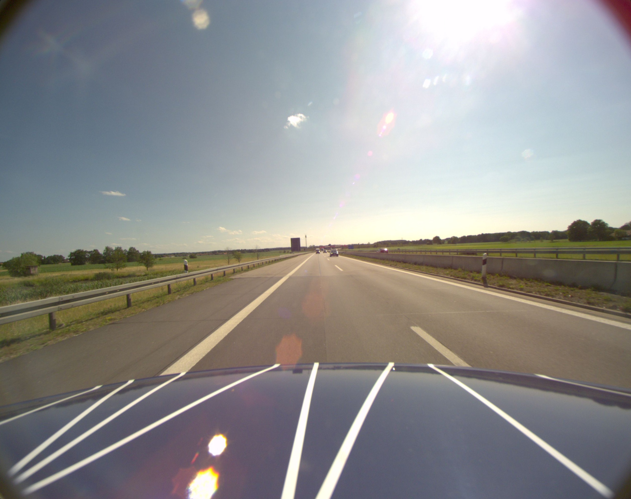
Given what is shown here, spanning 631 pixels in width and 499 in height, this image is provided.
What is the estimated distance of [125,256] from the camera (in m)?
78.1

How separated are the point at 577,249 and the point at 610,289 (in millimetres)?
17932

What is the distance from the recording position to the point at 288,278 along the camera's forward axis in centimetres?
1330

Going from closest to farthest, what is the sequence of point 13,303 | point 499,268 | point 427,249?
point 499,268 → point 13,303 → point 427,249

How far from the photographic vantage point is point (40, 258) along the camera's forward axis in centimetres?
7560

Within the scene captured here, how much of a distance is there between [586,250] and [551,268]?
16.5m

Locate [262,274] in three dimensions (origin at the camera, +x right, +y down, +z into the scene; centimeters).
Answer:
(-397, 161, 1609)

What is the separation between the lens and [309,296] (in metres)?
7.99

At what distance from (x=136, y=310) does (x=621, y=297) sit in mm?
13023

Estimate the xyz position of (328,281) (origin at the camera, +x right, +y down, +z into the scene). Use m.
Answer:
(0.59, 1.54, 11.43)

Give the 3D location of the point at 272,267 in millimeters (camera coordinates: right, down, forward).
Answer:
(-4417, 1580, 22014)

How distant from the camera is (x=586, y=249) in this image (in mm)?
17262

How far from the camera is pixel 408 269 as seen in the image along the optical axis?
15981mm

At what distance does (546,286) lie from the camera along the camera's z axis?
23.8 ft

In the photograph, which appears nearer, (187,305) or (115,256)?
(187,305)

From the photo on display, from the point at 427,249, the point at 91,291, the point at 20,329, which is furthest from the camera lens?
the point at 427,249

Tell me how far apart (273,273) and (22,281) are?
220ft

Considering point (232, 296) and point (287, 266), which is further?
point (287, 266)

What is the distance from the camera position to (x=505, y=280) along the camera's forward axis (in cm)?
889

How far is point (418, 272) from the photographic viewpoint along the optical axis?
1451 centimetres

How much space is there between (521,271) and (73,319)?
15.9m

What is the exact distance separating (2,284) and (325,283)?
7109 centimetres

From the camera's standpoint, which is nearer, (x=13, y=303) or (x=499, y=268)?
(x=499, y=268)
